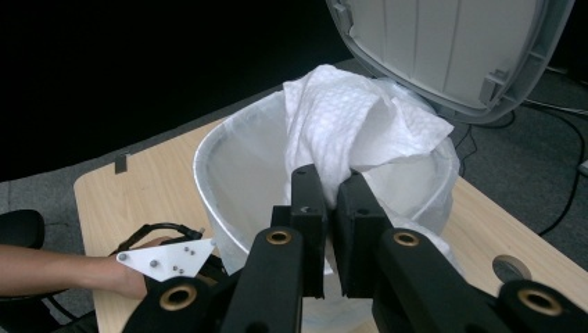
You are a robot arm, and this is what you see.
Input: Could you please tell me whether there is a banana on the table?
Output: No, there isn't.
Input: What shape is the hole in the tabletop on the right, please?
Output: Round
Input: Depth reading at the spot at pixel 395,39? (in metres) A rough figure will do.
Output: About 0.25 meters from the camera.
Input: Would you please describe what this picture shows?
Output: A black gripper holds a white textured cloth over an open bin with a white liner on a light wooden table, with a person's forearm visible at the left.
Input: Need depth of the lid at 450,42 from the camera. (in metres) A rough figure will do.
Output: Maybe 0.21 meters.
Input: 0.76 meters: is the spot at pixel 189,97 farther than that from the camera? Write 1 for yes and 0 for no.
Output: 1
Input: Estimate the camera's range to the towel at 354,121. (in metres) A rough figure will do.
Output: Roughly 0.11 meters.
